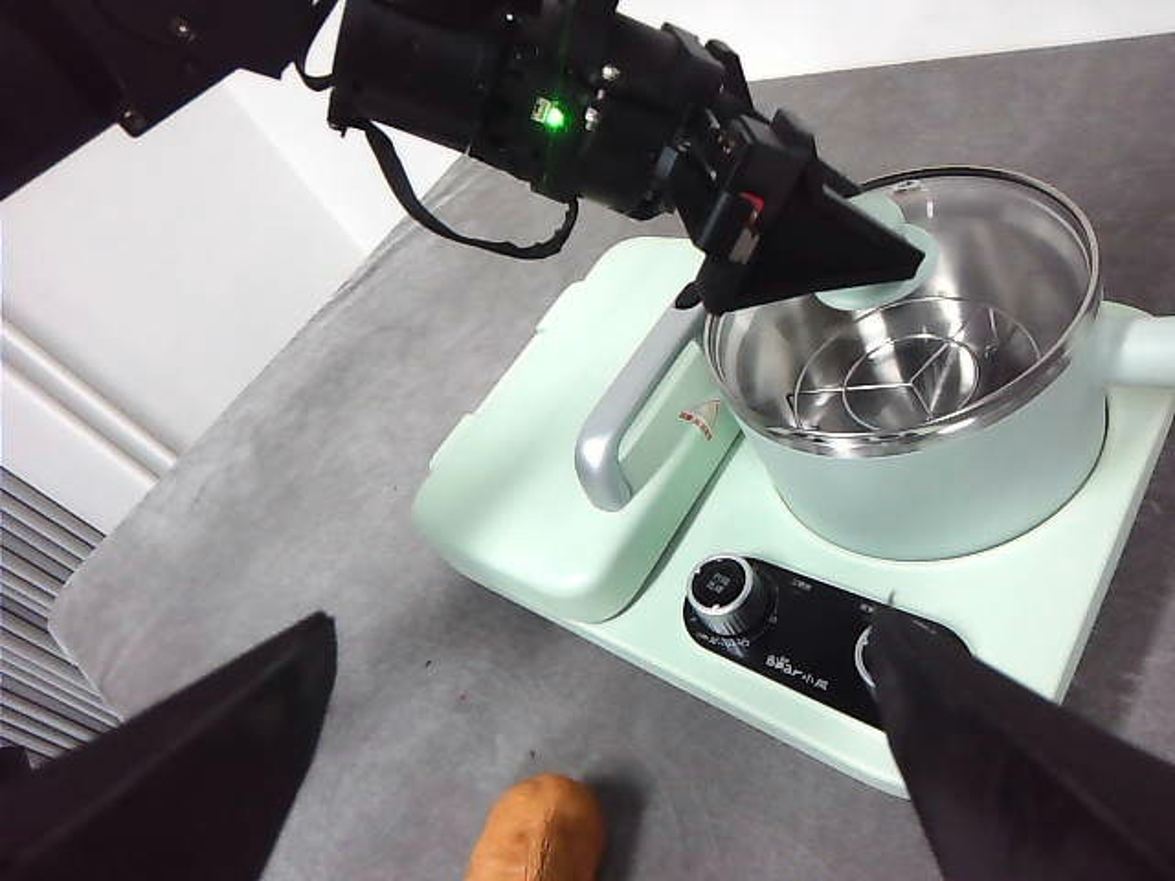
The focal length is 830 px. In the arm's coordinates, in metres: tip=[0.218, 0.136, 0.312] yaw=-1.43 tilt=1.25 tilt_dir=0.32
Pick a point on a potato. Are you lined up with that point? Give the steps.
Potato: at (544, 834)
Where the gripper would land if it went straight down: below the picture
Gap right in the picture ≈ -0.154 m
Gap up in the picture ≈ 0.087 m
Picture right, in the arm's axes = (cos(yaw), sin(yaw)) = (cos(-1.43), sin(-1.43)) = (0.140, -0.990)
Picture up, in the arm's axes = (-sin(yaw), cos(yaw)) = (0.990, 0.140)
Move = gap right * picture right + gap up * picture up = -0.154 * (0.140, -0.990) + 0.087 * (0.990, 0.140) = (0.065, 0.165) m
New position = tip + move = (0.218, 0.136) + (0.065, 0.165) = (0.283, 0.301) m
Length of the move = sqrt(0.065^2 + 0.165^2) = 0.177 m
Lined up (within 0.02 m)? 0.177 >= 0.02, so no
